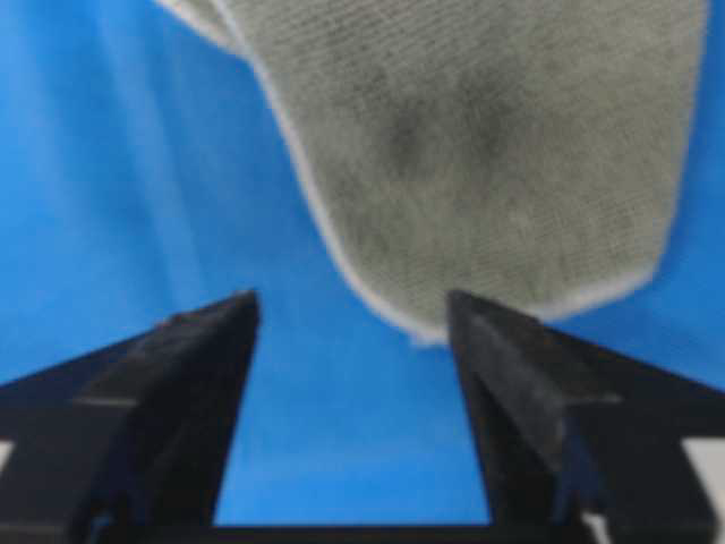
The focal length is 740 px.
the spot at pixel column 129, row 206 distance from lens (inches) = 8.0
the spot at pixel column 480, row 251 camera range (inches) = 7.7
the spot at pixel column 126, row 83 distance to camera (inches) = 7.9
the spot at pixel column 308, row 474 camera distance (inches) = 8.3
